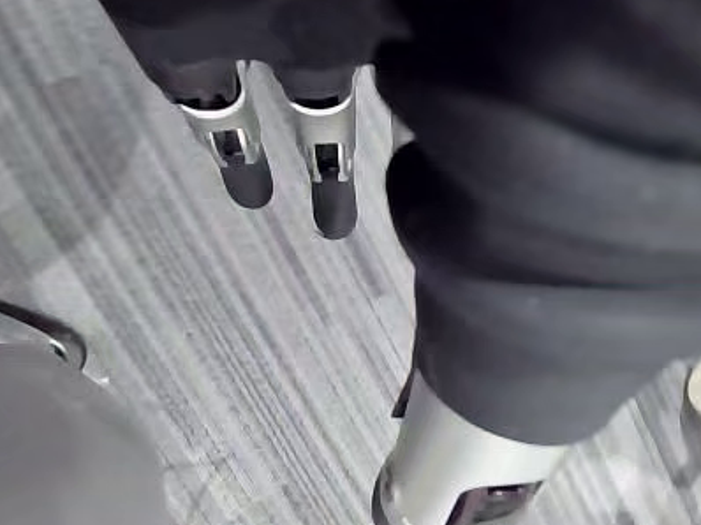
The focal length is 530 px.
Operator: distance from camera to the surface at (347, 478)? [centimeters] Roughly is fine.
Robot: 62 cm
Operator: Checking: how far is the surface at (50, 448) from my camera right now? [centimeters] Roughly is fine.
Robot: 22 cm
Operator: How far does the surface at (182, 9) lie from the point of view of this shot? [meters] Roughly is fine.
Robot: 0.08 m
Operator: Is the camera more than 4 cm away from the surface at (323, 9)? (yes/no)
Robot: yes
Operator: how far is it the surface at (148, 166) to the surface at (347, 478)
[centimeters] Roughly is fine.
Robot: 41 cm
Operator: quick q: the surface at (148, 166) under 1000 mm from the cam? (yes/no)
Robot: yes
